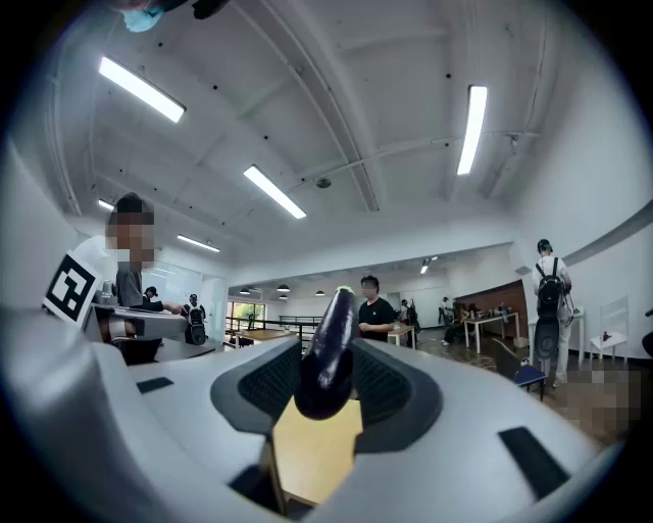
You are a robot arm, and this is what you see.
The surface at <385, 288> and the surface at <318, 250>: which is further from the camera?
the surface at <385, 288>
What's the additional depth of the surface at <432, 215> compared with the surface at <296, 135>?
93 cm
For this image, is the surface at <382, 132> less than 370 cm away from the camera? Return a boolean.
true
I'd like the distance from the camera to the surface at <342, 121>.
160 cm
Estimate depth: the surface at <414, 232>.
302 cm
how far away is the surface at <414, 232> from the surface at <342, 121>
250 cm
